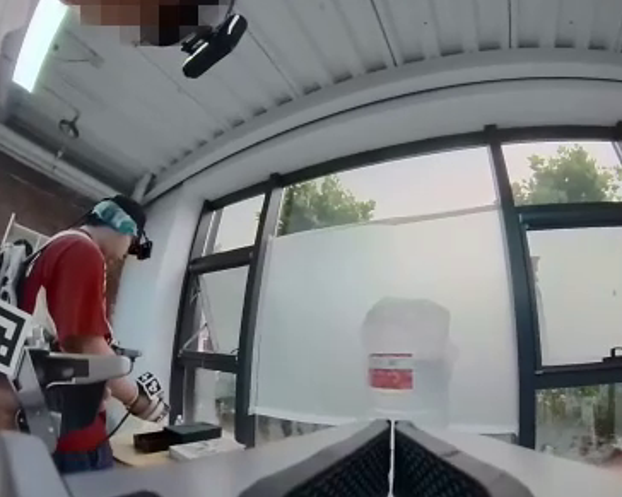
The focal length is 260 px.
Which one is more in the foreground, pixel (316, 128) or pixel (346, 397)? pixel (346, 397)
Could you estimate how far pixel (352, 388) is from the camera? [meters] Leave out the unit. 1.27
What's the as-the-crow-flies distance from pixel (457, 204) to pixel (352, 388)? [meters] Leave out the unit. 1.23
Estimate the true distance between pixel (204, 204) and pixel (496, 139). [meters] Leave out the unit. 2.58
